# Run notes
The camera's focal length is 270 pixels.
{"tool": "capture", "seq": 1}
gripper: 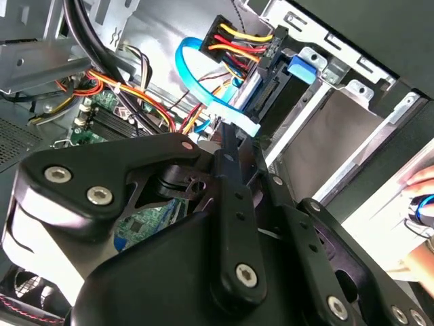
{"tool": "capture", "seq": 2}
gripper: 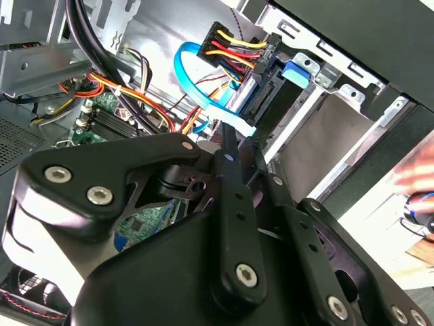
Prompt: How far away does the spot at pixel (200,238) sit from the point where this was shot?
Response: Roughly 77 mm.

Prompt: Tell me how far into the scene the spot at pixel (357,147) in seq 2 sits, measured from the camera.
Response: About 173 mm from the camera.

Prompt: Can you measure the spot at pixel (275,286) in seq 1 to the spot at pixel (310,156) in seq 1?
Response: 221 mm

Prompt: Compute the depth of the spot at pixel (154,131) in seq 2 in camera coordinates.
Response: I'd say 278 mm.

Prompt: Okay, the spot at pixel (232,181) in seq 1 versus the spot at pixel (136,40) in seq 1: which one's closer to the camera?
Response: The spot at pixel (232,181) in seq 1, I think.

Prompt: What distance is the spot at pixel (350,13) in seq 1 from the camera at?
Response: The spot at pixel (350,13) in seq 1 sits about 129 mm away.

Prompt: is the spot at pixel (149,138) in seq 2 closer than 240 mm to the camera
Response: yes

